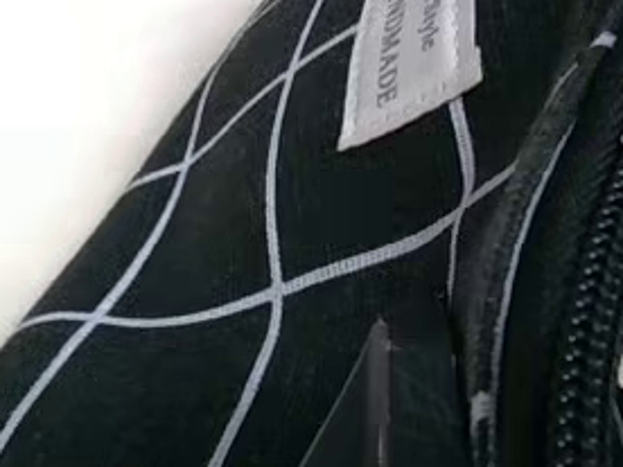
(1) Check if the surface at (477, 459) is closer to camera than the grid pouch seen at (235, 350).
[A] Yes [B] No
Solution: [A] Yes
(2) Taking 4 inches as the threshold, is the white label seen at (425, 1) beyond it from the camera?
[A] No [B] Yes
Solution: [B] Yes
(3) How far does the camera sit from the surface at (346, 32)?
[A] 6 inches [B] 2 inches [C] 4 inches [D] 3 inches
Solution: [A] 6 inches
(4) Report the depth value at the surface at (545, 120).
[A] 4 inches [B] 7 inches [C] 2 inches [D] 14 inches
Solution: [A] 4 inches
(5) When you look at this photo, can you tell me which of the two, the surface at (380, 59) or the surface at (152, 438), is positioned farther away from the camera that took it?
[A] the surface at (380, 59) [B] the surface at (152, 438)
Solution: [A] the surface at (380, 59)
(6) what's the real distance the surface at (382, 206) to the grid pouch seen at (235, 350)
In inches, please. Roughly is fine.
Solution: 1 inch
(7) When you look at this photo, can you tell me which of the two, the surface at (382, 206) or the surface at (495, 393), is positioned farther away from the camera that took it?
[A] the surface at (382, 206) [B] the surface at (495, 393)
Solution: [A] the surface at (382, 206)
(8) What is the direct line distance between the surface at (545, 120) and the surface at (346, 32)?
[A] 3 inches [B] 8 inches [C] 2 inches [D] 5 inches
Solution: [A] 3 inches
